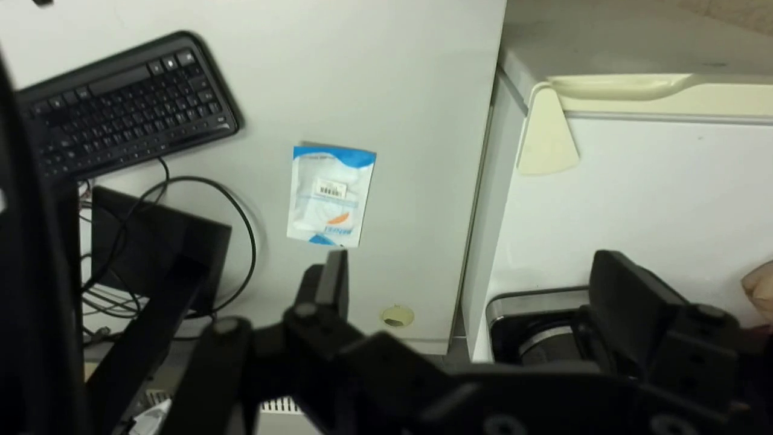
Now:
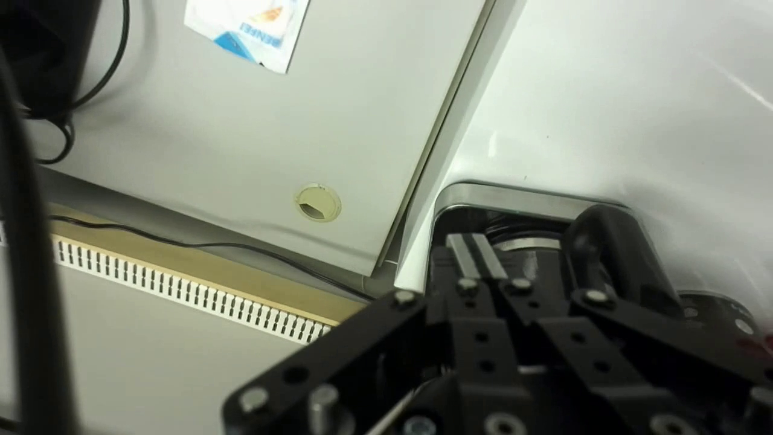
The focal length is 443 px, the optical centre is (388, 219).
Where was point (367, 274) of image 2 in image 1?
[444, 353]
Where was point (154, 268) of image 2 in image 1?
hidden
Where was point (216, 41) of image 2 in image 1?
[310, 240]
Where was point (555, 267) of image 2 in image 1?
[573, 345]
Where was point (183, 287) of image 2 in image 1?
hidden
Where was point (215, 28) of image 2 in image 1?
[308, 233]
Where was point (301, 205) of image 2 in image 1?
[385, 320]
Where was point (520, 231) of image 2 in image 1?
[546, 323]
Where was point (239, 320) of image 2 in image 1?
hidden
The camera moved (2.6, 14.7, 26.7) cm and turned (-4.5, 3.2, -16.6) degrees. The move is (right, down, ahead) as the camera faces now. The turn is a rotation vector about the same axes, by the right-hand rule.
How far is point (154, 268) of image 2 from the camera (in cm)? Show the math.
In image 1: hidden, so can't triangulate
Estimated depth ≈ 62.7 cm
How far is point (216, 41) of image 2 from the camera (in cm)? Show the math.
In image 1: (310, 240)
Lens distortion: small
Corrected for the turn = (310, 240) rotated by (4.5, -3.2, 16.6) degrees = (287, 179)
Disparity in y = 179 − 41 = 138 px
Pixels from centre = 179 − 219 = -40 px
Depth = (focal length × move down − pixels from centre × move ahead) / disparity = (443 × 14.7 − (-40) × 26.7) / 138 = (6512.1 − (-1068)) / 138 = 7580.1 / 138 = 54.9 cm
